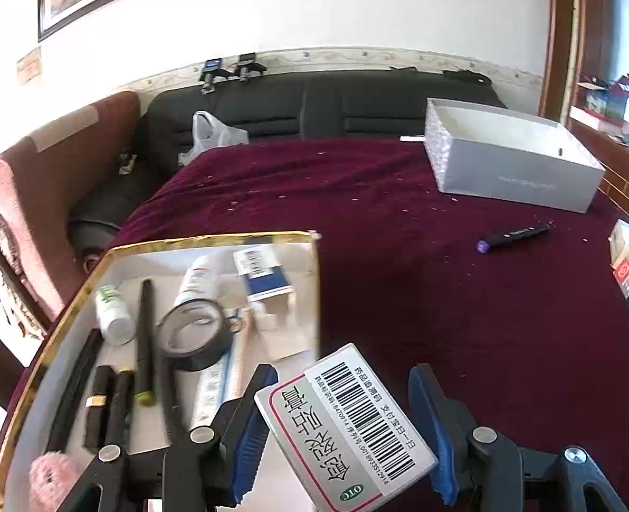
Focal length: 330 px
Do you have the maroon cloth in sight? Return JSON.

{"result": true}

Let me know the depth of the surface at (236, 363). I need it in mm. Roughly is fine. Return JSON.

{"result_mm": 213}

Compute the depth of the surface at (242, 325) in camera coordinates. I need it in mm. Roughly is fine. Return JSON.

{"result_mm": 241}

